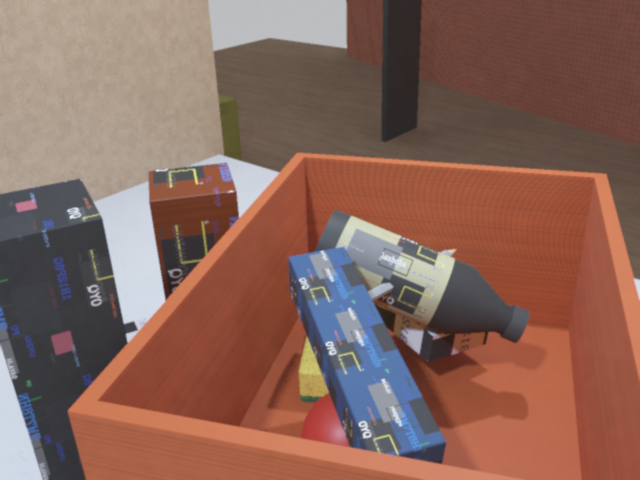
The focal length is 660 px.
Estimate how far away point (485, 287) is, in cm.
55.0
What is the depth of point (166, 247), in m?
0.563
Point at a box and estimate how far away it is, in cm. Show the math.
Location: (361, 360)
Edges: (324, 381), (394, 345)
Apparent size = √((394 − 324)² + (381 − 345)²) = 79 px
Real size ≈ 5.5 cm
Distance = focal length × real size ÷ apparent size = 660 × 5.5 ÷ 79 = 45.9 cm
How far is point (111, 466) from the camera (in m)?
0.357
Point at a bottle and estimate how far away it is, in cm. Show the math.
Location: (423, 281)
Edges: (319, 240), (524, 328)
Apparent size = √((524 − 319)² + (328 − 240)²) = 223 px
Real size ≈ 18.5 cm
Distance = focal length × real size ÷ apparent size = 660 × 18.5 ÷ 223 = 54.8 cm
